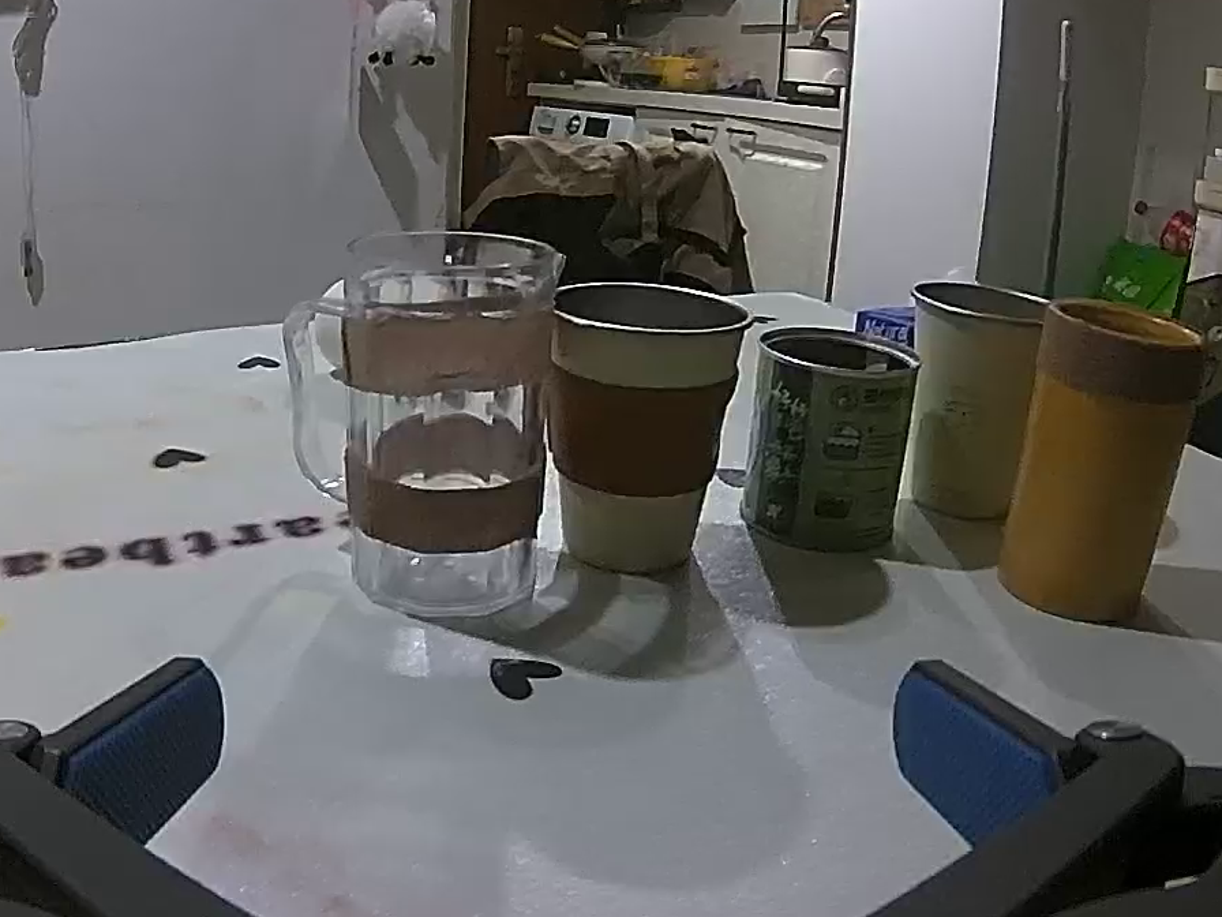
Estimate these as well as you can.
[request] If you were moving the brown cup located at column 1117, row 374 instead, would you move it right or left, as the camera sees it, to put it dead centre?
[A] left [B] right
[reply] A
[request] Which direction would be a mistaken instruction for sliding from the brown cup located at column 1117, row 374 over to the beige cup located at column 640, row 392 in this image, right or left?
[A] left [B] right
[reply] B
